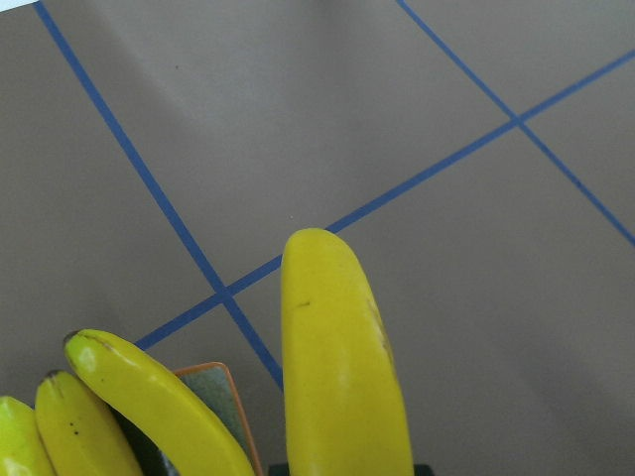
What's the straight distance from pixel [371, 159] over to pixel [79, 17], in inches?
Estimated: 14.1in.

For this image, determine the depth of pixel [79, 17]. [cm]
I'd estimate 50.8cm.

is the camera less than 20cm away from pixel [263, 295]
no

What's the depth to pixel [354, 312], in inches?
It's 6.2in away.

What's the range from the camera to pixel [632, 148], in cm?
Roughly 56.5cm.

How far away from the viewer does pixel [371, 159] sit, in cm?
Close to 49.5cm.

